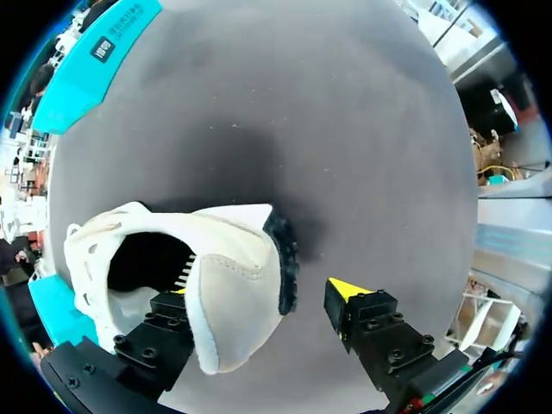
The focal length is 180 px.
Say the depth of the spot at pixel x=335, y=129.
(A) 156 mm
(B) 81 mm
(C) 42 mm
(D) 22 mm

(A)

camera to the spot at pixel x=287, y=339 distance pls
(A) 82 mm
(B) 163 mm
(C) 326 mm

(B)

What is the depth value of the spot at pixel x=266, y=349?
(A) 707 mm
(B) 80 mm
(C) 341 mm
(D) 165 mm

(D)

